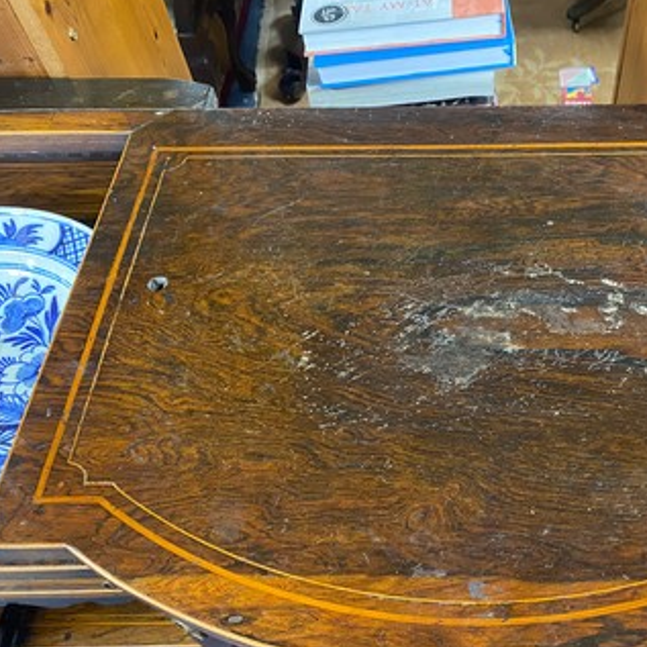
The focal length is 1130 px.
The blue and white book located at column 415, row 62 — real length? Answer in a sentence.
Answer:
In the real world, the longest dimension of the blue and white book located at column 415, row 62 is about 0.8 feet.
